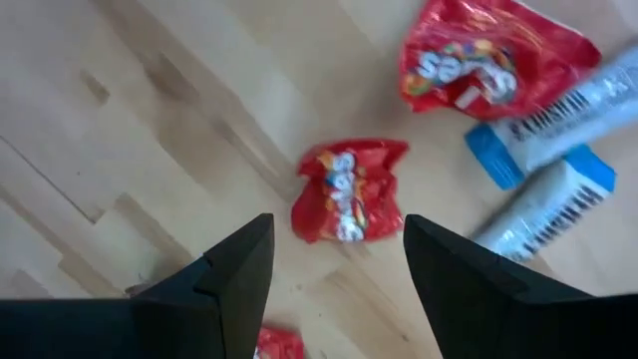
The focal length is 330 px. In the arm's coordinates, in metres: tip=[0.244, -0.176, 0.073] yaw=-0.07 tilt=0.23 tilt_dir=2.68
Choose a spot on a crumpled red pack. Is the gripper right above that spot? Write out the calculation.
Crumpled red pack: pixel (347, 188)
Going straight down, the gripper lands at: (363, 181)
Gap right in the picture ≈ -0.008 m
Gap up in the picture ≈ -0.003 m
Picture right, in the arm's axes = (cos(yaw), sin(yaw)) = (cos(-0.07), sin(-0.07)) = (0.998, -0.070)
Picture up, in the arm's axes = (-sin(yaw), cos(yaw)) = (0.070, 0.998)
Move = gap right · picture right + gap up · picture up = -0.008 · (0.998, -0.070) + (-0.003) · (0.070, 0.998) = (-0.008, -0.002) m
New position = tip + move = (0.244, -0.176) + (-0.008, -0.002) = (0.236, -0.178) m
Distance to move = √((-0.008)² + (-0.002)²) = 0.008 m
Lined up (within 0.02 m)? 0.008 < 0.02, so yes
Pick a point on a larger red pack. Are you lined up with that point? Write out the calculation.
Larger red pack: pixel (489, 60)
Going straight down, the gripper lands at: (363, 181)
Gap right in the picture ≈ 0.053 m
Gap up in the picture ≈ 0.059 m
Picture right, in the arm's axes = (cos(yaw), sin(yaw)) = (cos(-0.07), sin(-0.07)) = (0.998, -0.070)
Picture up, in the arm's axes = (-sin(yaw), cos(yaw)) = (0.070, 0.998)
Move = gap right · picture right + gap up · picture up = 0.053 · (0.998, -0.070) + 0.059 · (0.070, 0.998) = (0.057, 0.055) m
New position = tip + move = (0.244, -0.176) + (0.057, 0.055) = (0.301, -0.121) m
Distance to move = √(0.057² + 0.055²) = 0.079 m
Lined up (within 0.02 m)? 0.079 ≥ 0.02, so no
